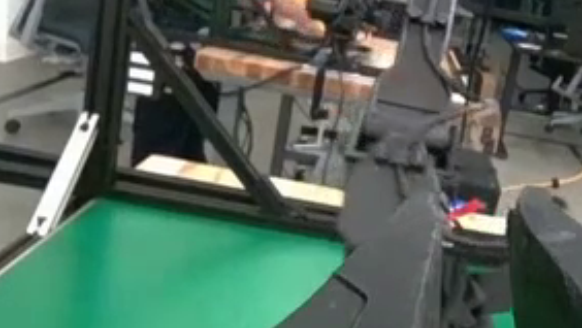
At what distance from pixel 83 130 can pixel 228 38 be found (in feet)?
3.77

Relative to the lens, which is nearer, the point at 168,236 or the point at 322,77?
the point at 168,236

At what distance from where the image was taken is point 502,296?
48.0 centimetres

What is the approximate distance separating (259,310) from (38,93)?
3265mm

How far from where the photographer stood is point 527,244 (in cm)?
8.4

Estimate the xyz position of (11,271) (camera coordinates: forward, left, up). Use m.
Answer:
(0.682, 0.249, -0.096)

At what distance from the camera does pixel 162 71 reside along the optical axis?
811mm

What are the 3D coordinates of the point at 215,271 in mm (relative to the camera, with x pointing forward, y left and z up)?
(718, 72, -107)

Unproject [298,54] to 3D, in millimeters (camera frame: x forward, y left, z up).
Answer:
(1843, -24, 299)

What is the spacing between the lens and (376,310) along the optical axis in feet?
0.23

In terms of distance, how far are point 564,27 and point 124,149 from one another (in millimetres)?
3145

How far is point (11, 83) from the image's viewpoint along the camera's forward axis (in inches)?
145.63

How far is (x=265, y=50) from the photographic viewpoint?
1.86 m

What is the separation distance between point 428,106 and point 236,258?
352 mm

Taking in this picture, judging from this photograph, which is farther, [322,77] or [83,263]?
[322,77]

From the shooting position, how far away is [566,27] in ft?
11.23

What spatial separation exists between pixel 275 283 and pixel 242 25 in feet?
4.44

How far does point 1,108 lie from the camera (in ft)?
11.15

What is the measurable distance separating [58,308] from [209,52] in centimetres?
120.3

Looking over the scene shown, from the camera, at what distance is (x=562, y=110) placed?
392.3 centimetres
